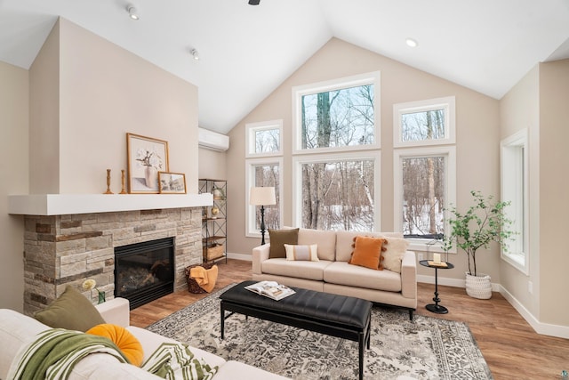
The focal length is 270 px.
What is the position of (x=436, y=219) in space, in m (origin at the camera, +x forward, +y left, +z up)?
(4.29, -2.41, -0.46)

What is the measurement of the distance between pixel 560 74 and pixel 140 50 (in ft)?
15.3

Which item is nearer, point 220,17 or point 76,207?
point 76,207

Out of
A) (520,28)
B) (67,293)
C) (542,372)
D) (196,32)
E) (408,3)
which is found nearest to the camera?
(67,293)

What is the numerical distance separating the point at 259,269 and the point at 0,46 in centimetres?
367

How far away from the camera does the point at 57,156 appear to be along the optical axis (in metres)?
2.74

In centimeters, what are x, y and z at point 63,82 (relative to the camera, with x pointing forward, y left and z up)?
(276, 224, 109)

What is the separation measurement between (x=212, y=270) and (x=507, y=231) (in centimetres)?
403

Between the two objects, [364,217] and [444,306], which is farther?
[364,217]

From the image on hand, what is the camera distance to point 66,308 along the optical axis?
146 centimetres

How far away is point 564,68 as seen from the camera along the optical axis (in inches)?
105

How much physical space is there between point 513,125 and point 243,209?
452 cm

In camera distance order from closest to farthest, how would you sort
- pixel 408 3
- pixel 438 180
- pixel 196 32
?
pixel 408 3 → pixel 196 32 → pixel 438 180

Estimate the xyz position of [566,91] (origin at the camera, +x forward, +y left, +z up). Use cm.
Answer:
(265, -276, 96)

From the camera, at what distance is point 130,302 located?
3.32m

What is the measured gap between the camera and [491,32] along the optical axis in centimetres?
274

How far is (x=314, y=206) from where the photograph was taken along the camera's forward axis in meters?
5.18

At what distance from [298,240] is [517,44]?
3334mm

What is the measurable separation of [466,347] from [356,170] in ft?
9.78

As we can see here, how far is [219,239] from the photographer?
5715mm

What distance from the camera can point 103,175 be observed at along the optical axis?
3.13 metres

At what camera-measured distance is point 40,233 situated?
278 cm
